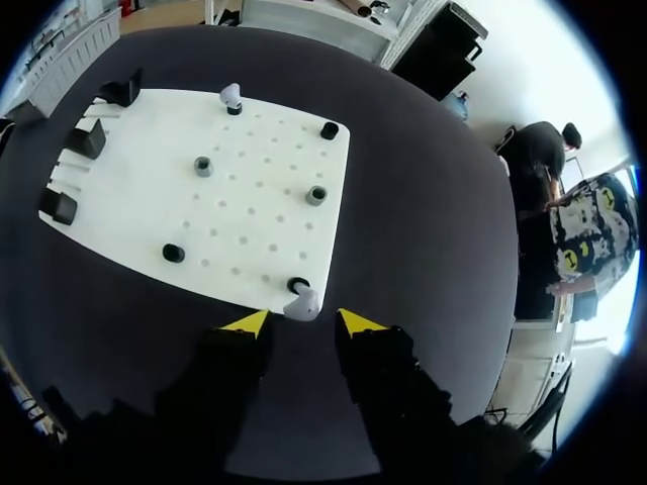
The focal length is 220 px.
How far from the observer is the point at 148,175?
120 mm

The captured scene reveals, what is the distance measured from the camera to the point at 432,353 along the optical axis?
0.527 feet

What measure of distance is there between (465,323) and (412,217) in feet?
0.463

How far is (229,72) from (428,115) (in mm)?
256

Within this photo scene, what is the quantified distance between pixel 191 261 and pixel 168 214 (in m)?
0.037

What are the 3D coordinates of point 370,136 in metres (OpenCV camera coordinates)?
(0.058, -0.096, 0.186)

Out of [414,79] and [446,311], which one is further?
[414,79]

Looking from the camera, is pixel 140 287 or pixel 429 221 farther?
pixel 429 221

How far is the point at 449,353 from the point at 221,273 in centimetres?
23.1

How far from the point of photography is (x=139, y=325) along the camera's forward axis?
4.09 inches

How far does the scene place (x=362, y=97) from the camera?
19.8 cm

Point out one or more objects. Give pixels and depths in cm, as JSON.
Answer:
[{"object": "pale earbud", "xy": [301, 302], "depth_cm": 10.1}, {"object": "white board", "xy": [253, 152], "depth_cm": 14.5}]

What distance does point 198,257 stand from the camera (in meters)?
0.123

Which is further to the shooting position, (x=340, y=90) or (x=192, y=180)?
(x=340, y=90)

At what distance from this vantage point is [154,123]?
0.127 m

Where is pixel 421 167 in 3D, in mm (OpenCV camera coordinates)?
(117, -73, 198)

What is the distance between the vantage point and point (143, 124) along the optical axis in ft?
0.406

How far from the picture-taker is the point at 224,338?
76mm
